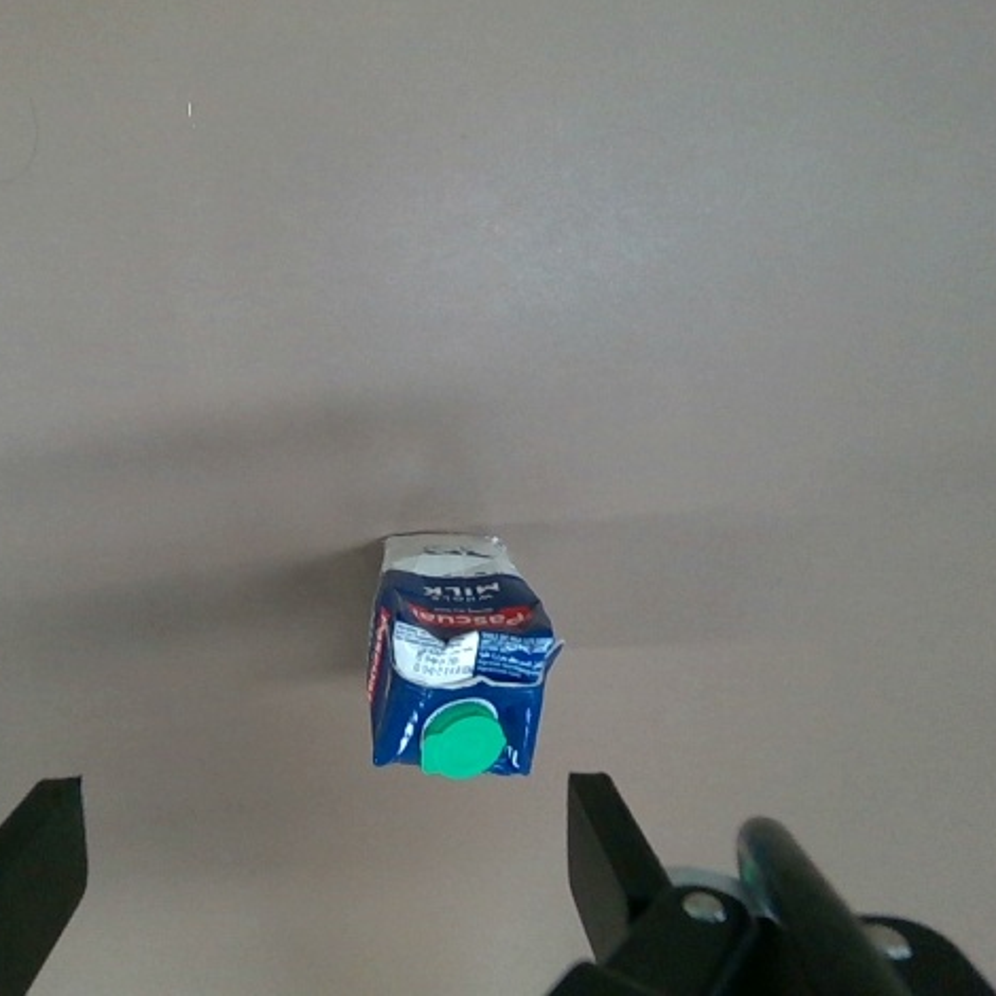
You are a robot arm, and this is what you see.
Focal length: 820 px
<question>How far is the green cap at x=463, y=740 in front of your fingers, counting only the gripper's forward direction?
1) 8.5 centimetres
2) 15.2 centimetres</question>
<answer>2</answer>
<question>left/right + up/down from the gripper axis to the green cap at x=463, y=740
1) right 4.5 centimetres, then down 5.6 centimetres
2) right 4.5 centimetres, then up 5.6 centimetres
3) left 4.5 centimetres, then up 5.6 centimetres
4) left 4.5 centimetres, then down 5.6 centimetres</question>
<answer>1</answer>
